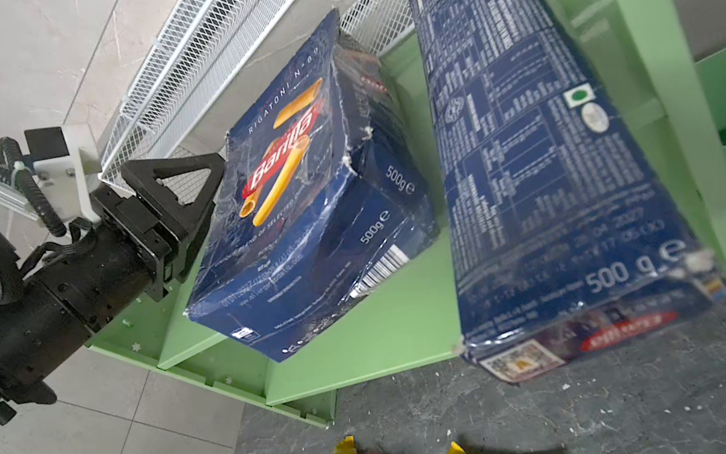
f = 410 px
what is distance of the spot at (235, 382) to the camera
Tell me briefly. From the viewpoint of this photo, the spot at (235, 382) is 50.6 cm away.
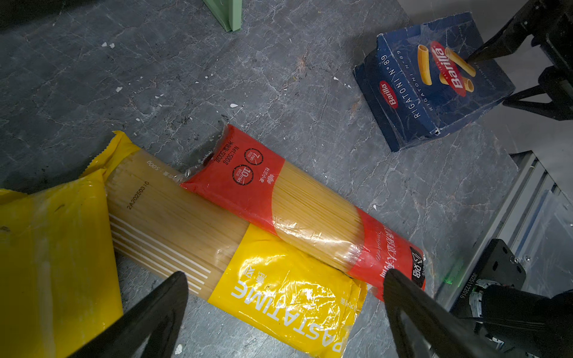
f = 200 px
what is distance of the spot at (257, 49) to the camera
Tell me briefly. From the viewpoint of this photo, the spot at (257, 49) is 28.0 cm away.
